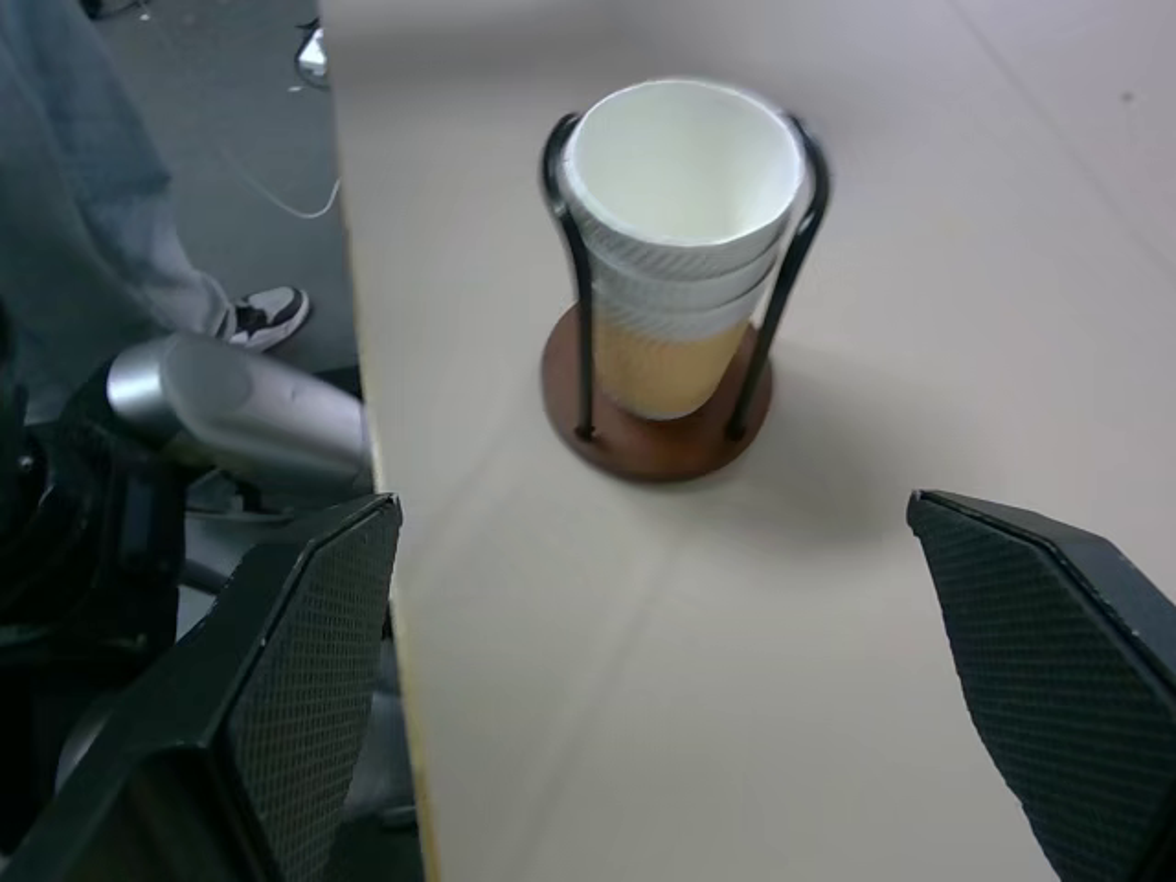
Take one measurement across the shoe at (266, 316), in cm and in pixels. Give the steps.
True span ≈ 9.5 cm
Opposite edges: (255, 294), (279, 342)
Span in the image = √((279 - 255)² + (342 - 294)²) = 54 px
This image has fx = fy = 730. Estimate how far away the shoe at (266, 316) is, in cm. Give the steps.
Depth = focal length × true span / span in the image = 730 × 9.5 / 54 = 128.4 cm
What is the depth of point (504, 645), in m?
0.278
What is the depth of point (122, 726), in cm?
5.7
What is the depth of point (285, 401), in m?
0.494
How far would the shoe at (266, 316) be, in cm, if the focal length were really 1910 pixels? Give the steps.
Depth = focal length × true span / span in the image = 1910 × 9.5 / 54 = 336.0 cm
